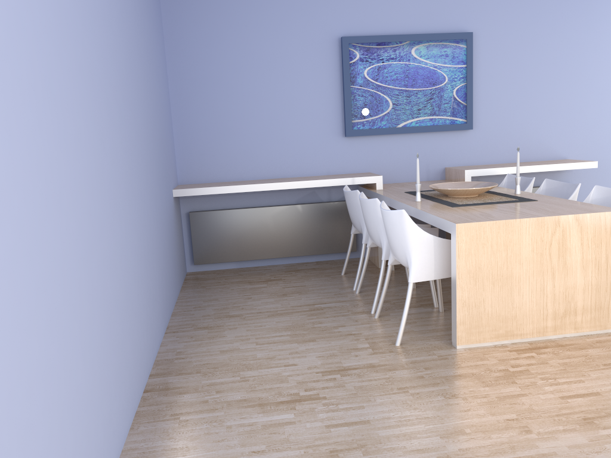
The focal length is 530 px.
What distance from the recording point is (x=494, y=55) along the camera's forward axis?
16.7 ft

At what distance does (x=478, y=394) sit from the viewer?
2.47 m

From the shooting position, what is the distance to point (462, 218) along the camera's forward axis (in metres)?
3.01

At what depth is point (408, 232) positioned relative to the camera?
9.89ft

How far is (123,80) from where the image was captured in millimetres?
2802

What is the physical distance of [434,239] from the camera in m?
3.03

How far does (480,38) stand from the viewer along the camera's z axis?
16.6 feet

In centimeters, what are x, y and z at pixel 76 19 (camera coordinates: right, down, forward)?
(-87, -79, 201)

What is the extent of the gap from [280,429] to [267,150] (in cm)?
315

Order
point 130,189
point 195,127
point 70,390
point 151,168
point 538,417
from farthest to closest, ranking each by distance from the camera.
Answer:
point 195,127, point 151,168, point 130,189, point 538,417, point 70,390

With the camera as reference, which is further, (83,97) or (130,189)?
(130,189)

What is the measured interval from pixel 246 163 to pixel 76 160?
313cm

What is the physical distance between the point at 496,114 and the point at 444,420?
375 centimetres

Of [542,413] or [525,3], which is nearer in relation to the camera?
[542,413]

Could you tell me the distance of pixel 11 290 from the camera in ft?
4.18

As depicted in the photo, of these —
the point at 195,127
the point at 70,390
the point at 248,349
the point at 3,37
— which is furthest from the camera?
the point at 195,127

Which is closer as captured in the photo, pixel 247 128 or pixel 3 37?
pixel 3 37

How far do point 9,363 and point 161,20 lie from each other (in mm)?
4073

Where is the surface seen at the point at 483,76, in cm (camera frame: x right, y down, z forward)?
(172, -148, 512)

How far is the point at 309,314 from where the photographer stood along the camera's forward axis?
12.1 ft

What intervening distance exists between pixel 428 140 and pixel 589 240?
240 centimetres

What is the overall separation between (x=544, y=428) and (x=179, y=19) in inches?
166

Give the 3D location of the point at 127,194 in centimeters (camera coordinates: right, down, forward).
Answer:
(-90, -17, 267)
